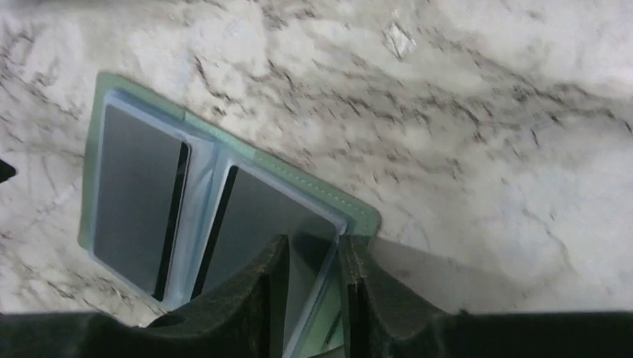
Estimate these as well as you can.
Weighing the spot at pixel (492, 117) against the spot at pixel (280, 59) for camera distance, the nearer is the spot at pixel (492, 117).
From the lens, the spot at pixel (281, 175) is about 16.5 cm away.
Of the pair the spot at pixel (224, 126) and the spot at pixel (561, 240), the one farther out is the spot at pixel (224, 126).
The range from the camera to the spot at pixel (583, 163) is 11.1 cm.
The spot at pixel (139, 298) appears at a camera distance of 22.8 cm.
